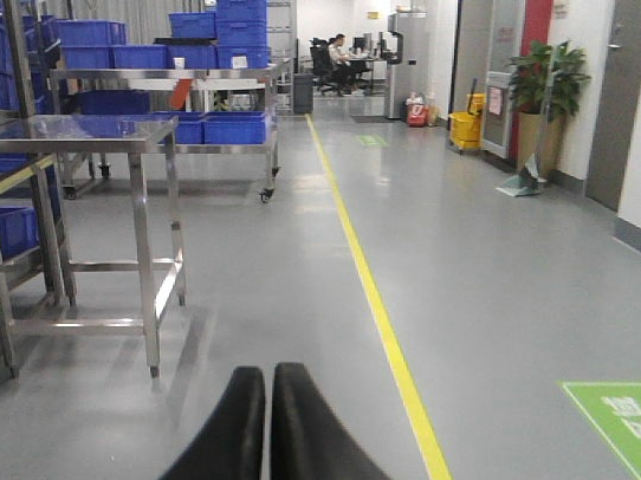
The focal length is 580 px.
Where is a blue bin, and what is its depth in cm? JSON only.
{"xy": [188, 24], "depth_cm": 393.2}
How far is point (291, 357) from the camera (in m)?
2.02
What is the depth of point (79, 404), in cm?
175.9
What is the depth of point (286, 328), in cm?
222.5
